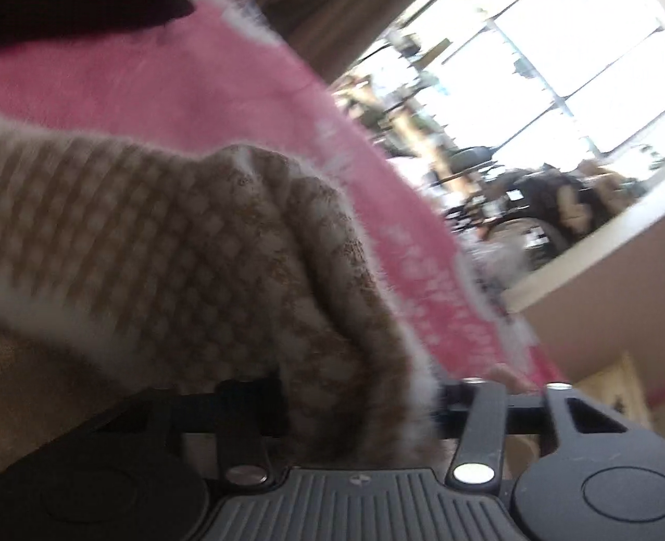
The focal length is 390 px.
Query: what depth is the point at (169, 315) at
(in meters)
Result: 0.119m
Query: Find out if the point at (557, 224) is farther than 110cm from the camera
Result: yes
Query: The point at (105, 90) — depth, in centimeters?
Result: 27.8cm
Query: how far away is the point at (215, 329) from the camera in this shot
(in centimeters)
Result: 11.7cm
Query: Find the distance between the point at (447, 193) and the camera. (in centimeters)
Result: 198.8cm
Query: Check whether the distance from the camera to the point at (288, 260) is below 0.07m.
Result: no
